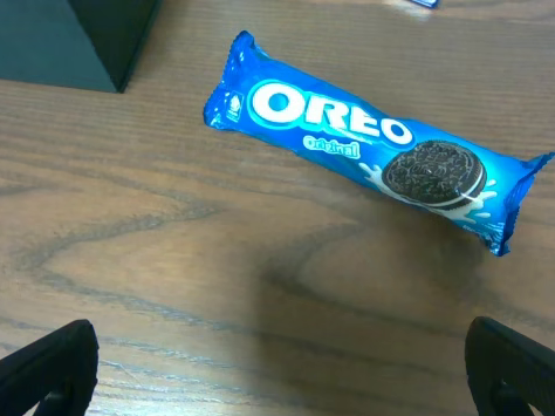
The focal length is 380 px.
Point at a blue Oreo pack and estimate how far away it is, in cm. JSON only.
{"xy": [272, 103], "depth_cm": 20.5}
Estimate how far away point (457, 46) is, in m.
0.272
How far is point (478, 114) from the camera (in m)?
0.248
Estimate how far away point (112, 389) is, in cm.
18.4
